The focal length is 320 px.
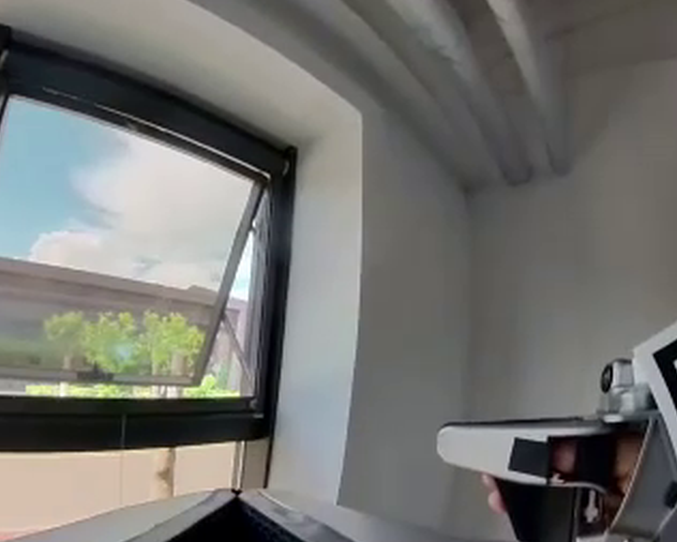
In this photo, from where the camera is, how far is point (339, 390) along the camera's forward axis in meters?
0.761

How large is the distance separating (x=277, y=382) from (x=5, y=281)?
818 millimetres

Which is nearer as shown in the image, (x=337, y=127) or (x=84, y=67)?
(x=84, y=67)

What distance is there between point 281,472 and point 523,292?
131.0 centimetres

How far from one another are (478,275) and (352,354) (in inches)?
43.56

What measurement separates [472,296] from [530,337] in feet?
1.078

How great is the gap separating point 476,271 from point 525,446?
160.9 cm

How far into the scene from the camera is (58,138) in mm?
620

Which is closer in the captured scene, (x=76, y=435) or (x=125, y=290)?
(x=76, y=435)

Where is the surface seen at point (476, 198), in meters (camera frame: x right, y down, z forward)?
(0.720, -0.383, 1.746)

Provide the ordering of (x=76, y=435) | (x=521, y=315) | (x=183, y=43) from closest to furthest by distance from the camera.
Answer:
(x=76, y=435), (x=183, y=43), (x=521, y=315)

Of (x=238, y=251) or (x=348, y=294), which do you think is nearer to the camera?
(x=348, y=294)

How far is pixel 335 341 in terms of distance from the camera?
0.809 m

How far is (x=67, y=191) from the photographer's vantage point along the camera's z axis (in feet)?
2.144

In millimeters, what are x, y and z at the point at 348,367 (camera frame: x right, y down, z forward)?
(29, 228, 767)

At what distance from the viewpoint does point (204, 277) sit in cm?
99.9

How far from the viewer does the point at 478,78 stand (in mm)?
1035

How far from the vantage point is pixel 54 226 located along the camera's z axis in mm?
632

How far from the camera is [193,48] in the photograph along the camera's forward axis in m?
0.650

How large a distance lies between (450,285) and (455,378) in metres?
0.379

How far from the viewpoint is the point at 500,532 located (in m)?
1.190

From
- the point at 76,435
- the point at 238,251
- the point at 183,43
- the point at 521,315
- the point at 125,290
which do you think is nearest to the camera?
the point at 76,435

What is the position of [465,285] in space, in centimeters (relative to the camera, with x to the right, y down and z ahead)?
(58.6, 5.7, 153.8)
